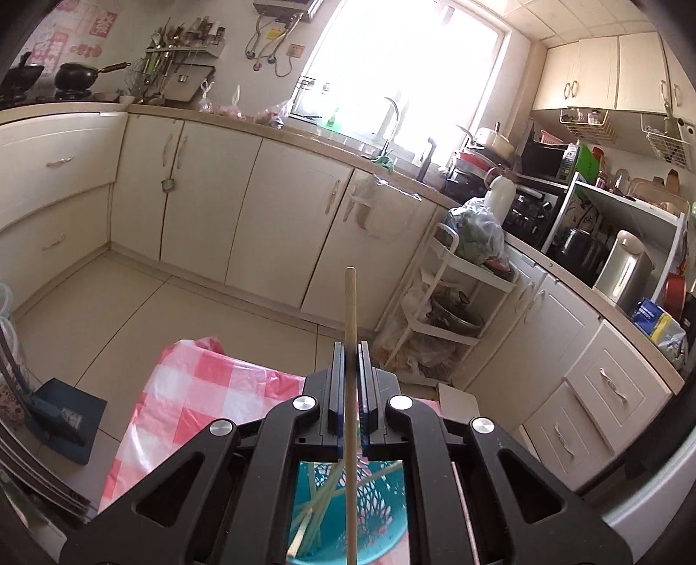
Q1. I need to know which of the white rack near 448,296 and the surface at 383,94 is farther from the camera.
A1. surface at 383,94

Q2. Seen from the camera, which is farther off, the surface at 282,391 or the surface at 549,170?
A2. surface at 549,170

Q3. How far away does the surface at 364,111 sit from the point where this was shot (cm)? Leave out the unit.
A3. 132.3

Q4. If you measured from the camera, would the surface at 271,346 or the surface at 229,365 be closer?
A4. surface at 229,365

